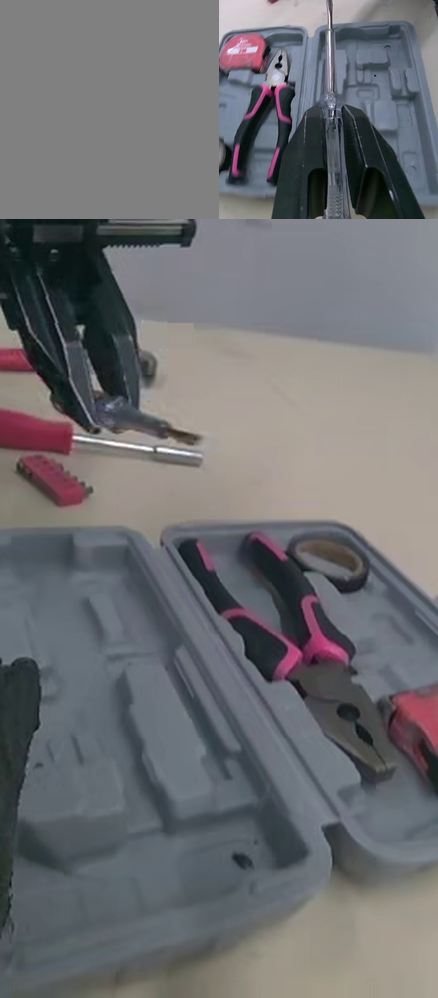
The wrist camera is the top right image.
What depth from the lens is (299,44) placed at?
0.767 feet

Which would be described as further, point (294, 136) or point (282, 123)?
point (282, 123)

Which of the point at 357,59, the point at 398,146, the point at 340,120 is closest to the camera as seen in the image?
the point at 340,120

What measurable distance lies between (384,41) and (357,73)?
57mm

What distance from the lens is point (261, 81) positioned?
0.697 ft

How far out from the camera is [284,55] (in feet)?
0.716

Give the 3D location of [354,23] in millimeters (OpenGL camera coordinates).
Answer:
(32, 105, -218)

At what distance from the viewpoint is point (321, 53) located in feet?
0.699

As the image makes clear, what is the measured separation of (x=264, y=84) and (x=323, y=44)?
8.4 centimetres

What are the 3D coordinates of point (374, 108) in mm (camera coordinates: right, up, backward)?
(44, 1, -169)

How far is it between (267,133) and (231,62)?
10.7 cm

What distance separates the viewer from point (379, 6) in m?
0.249

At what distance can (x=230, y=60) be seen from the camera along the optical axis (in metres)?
0.221

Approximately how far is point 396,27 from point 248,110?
7.55 inches

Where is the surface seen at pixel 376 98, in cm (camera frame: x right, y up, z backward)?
(4.8, 1.2, -18.0)

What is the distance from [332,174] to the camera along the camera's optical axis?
88 millimetres

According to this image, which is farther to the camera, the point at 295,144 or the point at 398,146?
the point at 398,146

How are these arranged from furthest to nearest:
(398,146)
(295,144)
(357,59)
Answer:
(357,59)
(398,146)
(295,144)

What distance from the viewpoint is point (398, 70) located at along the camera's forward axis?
18.9 centimetres

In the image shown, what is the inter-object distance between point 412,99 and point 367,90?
44 mm

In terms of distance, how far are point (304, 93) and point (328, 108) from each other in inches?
3.69

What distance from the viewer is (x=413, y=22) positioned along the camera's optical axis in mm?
226
